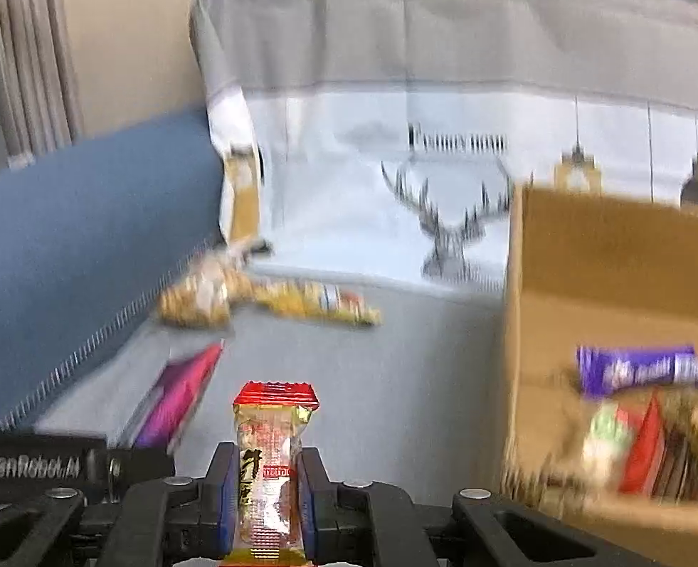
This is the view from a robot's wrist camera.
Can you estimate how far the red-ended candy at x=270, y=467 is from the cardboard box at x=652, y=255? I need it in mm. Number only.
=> 422
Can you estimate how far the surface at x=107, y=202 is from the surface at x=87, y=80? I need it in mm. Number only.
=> 704
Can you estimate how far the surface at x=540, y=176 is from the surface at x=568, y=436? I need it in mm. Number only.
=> 388
